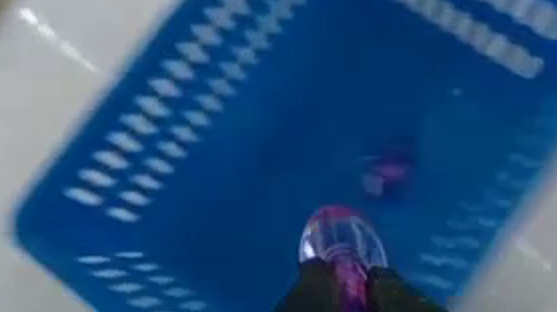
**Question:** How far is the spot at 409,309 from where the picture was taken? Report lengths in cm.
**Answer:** around 8.6 cm

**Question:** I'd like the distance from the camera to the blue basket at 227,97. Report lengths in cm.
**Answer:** around 23.7 cm

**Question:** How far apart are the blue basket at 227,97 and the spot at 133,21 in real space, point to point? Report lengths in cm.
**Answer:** around 5.6 cm

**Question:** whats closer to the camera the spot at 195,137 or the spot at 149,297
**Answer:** the spot at 149,297

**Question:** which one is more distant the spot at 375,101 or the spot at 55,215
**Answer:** the spot at 375,101

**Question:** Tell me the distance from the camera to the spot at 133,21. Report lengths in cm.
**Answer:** around 26.1 cm

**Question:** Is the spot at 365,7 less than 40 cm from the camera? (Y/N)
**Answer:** Y

